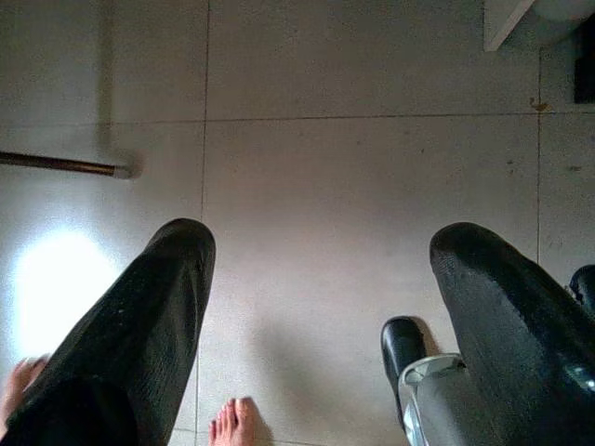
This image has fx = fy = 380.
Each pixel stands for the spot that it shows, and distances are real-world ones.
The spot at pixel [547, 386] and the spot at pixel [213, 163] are 65.4 cm apart.
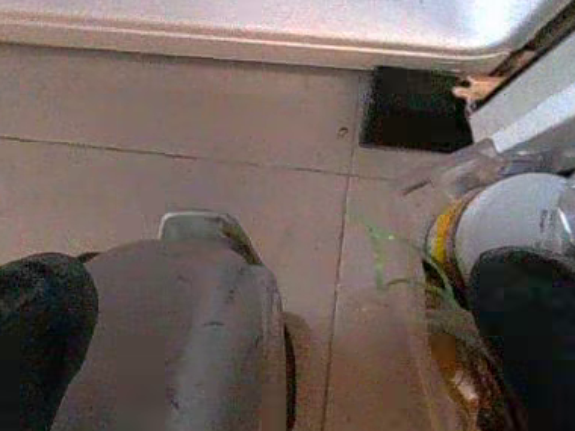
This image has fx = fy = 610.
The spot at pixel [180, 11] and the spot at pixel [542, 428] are 40.5 cm apart.
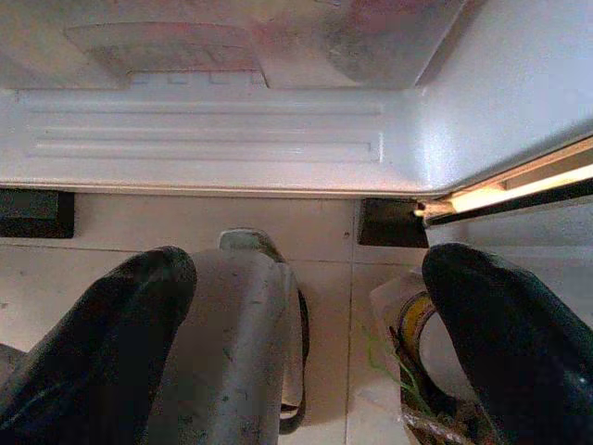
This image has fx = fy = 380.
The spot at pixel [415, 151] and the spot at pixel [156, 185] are 29.7 cm apart.
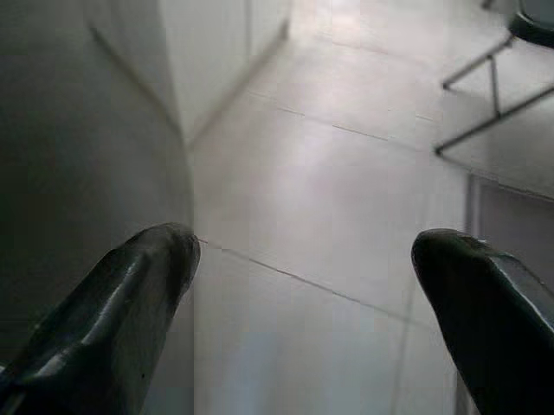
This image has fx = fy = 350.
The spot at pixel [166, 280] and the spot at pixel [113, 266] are 1.7 cm apart.
